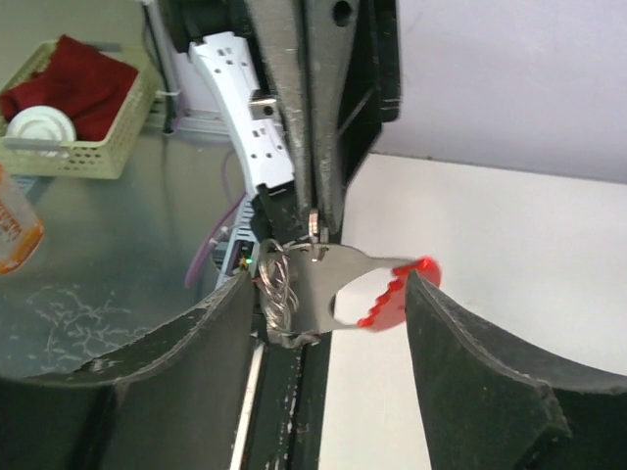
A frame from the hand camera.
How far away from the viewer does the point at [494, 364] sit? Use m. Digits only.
0.07

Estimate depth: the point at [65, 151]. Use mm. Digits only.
647

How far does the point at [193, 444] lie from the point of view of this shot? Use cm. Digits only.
9

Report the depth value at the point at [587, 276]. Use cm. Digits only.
62

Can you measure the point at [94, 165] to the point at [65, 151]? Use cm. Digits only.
4

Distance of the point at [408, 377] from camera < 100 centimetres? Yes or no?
yes

